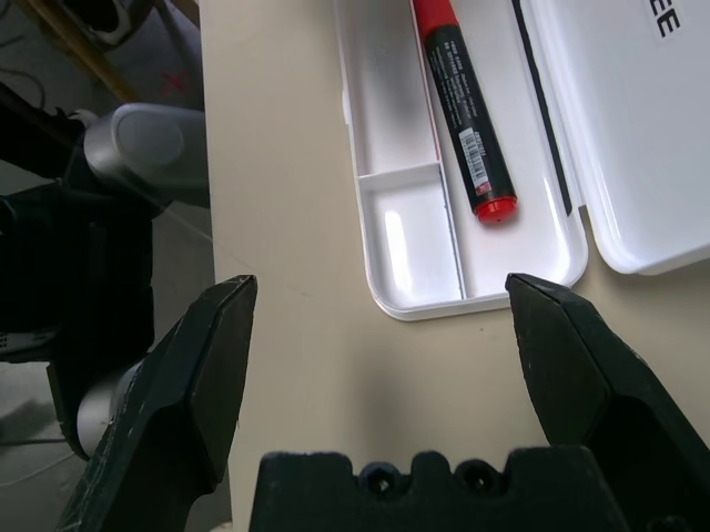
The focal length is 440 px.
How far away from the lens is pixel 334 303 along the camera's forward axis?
0.196m

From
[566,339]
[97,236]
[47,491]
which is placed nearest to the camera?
[566,339]

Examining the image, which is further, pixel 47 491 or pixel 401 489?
pixel 47 491

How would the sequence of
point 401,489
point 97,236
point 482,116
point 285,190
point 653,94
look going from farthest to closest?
point 97,236
point 285,190
point 482,116
point 653,94
point 401,489

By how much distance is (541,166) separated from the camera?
0.186 meters

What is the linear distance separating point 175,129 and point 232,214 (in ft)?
0.778

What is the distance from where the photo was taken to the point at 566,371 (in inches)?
3.54

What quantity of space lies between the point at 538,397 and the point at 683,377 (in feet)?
0.318

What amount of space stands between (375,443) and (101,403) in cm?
24.9

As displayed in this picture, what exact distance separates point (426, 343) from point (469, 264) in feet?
0.123

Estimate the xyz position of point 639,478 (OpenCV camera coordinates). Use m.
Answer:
(0.049, 0.036, 0.074)

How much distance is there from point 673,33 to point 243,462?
0.724 ft

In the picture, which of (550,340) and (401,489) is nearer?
(401,489)

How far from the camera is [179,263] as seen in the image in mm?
1007

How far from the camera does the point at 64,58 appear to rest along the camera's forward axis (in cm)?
134.0

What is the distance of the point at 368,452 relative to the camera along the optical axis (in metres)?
0.177

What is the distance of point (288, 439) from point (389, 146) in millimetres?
139

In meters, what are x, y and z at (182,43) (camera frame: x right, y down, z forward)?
(-0.461, -0.615, 1.204)

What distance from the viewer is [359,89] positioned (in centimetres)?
21.8

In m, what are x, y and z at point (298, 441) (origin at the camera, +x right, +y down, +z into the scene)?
(-0.021, 0.075, 0.184)

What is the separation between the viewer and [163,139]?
0.397m

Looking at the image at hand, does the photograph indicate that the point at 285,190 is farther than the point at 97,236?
No

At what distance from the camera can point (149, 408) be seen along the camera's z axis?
72 mm
